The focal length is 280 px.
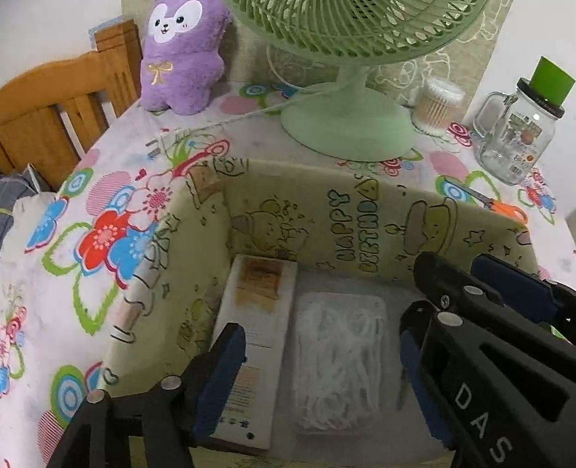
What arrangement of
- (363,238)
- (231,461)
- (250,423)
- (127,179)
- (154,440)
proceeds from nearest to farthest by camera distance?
(154,440)
(231,461)
(250,423)
(363,238)
(127,179)

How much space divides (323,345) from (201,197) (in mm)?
108

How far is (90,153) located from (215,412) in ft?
1.289

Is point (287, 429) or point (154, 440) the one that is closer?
point (154, 440)

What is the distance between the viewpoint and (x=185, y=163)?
0.939 ft

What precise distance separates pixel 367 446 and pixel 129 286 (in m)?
0.161

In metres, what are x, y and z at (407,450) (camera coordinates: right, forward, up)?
(0.073, 0.127, -0.139)

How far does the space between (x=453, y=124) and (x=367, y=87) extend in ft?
0.503

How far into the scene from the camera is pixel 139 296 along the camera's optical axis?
0.098 metres

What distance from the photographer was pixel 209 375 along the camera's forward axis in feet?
0.243

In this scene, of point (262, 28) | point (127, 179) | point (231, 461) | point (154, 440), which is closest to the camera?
point (154, 440)

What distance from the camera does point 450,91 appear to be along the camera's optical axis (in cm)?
28.9

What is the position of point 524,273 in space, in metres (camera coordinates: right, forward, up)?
(0.110, 0.095, -0.017)

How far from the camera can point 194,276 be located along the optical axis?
13.9 centimetres

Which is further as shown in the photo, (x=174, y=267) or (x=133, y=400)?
(x=174, y=267)

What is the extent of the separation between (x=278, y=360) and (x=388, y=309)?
0.285 ft

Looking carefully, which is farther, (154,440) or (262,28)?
(262,28)

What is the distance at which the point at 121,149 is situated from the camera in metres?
0.309

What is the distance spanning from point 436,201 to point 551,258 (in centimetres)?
26.1

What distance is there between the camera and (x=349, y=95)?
0.963 feet

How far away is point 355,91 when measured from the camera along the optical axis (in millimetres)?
289

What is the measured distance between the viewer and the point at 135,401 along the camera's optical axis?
0.064 m

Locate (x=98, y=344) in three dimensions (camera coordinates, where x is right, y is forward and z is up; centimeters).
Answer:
(-15.4, 17.2, -8.2)
